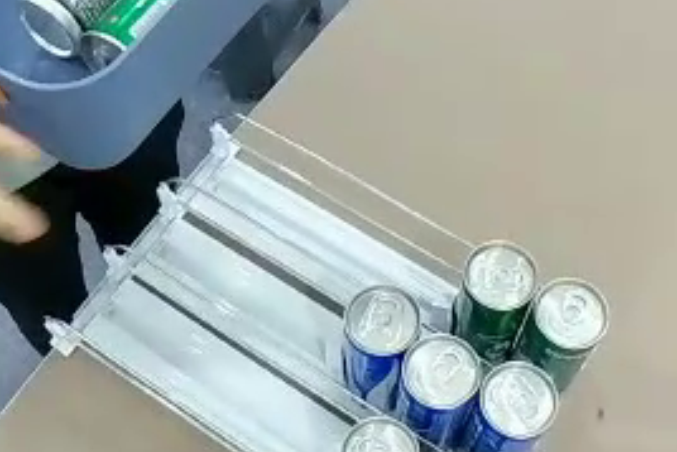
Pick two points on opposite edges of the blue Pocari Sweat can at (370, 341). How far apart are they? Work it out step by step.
Physical size: about 4.1 cm
Opposite edges: (345, 332), (404, 355)
Size in the image = sqrt((404 - 345)^2 + (355 - 332)^2) = 63 px
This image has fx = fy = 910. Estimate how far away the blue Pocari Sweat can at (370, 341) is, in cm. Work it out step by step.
Distance = focal length * physical size / size in the image = 910 * 4.1 / 63 = 59.2 cm
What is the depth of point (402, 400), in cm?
61.0
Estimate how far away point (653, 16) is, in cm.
85.0
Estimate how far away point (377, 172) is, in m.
0.797
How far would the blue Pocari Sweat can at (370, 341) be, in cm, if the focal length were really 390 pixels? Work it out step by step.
Distance = focal length * physical size / size in the image = 390 * 4.1 / 63 = 25.4 cm
